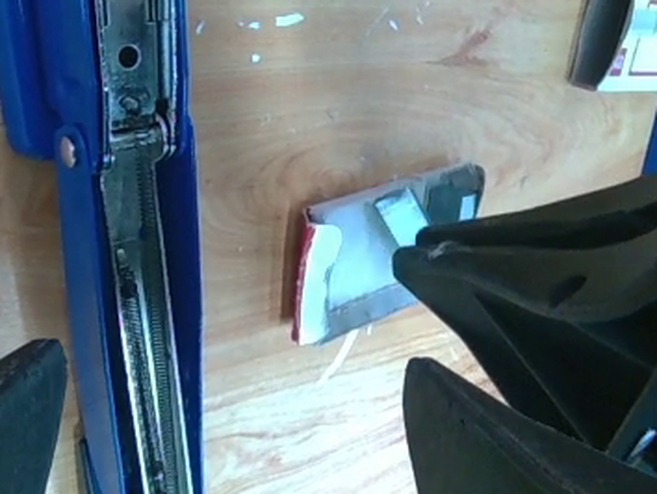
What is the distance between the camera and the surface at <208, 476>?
21.6cm
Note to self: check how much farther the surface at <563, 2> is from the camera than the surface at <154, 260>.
11.4cm
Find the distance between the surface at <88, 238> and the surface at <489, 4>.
15.5cm
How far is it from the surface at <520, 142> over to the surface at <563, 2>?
4.8cm
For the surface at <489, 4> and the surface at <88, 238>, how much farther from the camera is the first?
9.7cm
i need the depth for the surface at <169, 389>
15.9cm
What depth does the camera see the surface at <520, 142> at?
27.3cm
